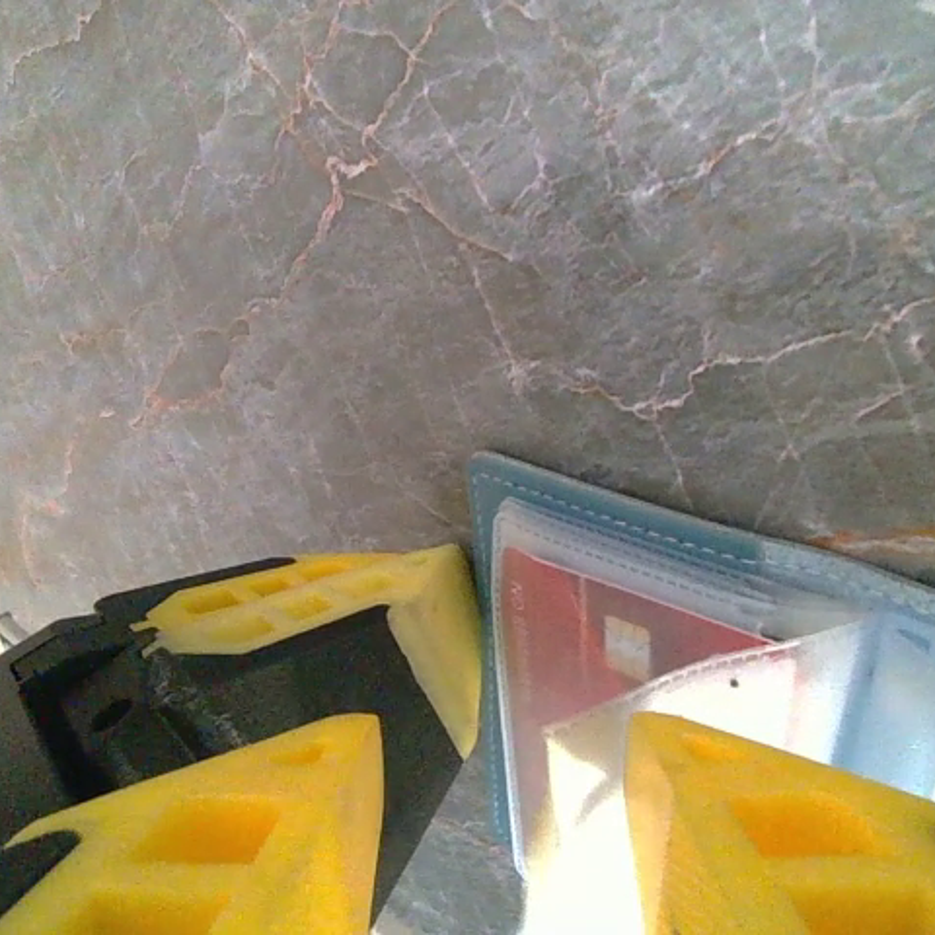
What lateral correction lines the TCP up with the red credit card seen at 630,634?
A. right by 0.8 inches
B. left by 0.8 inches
A
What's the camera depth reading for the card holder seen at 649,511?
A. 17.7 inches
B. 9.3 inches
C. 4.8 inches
C
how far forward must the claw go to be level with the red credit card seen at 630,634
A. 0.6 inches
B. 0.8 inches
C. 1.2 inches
C
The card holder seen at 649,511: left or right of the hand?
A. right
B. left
A
